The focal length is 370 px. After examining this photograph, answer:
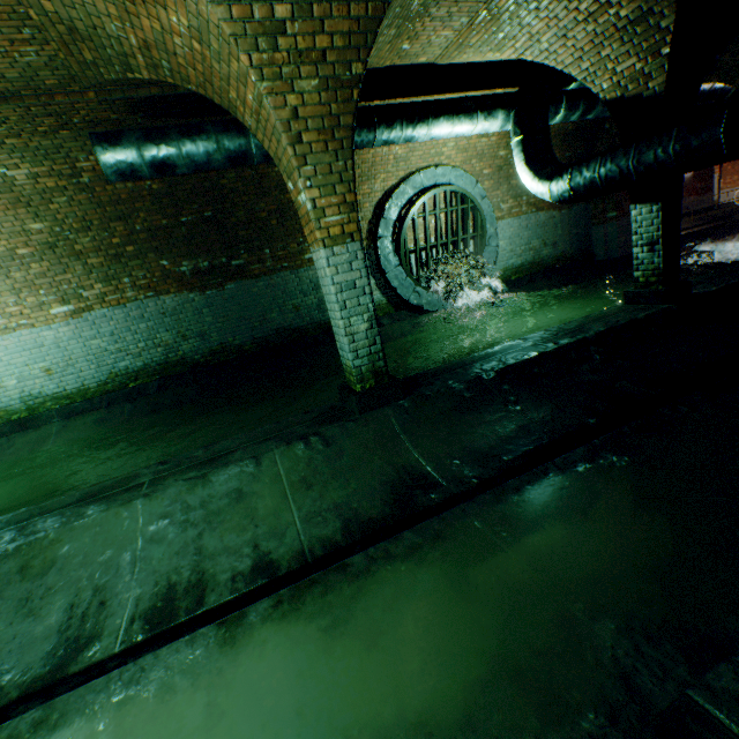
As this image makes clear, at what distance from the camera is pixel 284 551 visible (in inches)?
110

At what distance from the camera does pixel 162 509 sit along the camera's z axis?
3295 mm

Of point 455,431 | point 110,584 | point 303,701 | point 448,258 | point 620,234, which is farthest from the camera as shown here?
point 620,234

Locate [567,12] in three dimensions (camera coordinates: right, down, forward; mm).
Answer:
(2521, -4549, 4703)

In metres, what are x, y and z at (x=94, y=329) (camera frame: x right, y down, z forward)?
(-5.46, -0.79, 7.33)

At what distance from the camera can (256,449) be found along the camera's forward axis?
3840mm

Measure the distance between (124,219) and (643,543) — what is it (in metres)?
8.70

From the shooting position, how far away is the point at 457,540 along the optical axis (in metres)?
2.69

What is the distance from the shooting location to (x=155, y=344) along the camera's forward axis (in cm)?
777

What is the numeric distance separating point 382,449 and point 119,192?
263 inches

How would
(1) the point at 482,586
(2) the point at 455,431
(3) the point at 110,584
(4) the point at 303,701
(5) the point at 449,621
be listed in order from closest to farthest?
(4) the point at 303,701 < (5) the point at 449,621 < (1) the point at 482,586 < (3) the point at 110,584 < (2) the point at 455,431

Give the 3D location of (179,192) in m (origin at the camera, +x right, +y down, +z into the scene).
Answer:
(-3.58, -3.34, 6.96)

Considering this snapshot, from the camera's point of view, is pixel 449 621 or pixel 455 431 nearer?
pixel 449 621

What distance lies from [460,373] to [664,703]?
3.39 m

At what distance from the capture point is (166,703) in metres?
2.04

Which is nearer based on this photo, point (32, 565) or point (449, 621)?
point (449, 621)

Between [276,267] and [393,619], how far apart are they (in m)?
7.52

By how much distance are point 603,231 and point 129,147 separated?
11.9 meters

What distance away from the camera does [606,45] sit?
484 centimetres

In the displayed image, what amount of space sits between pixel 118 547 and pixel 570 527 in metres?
3.54

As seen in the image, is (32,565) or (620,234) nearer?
(32,565)

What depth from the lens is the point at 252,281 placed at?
8195mm

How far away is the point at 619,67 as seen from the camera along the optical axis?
4938 millimetres
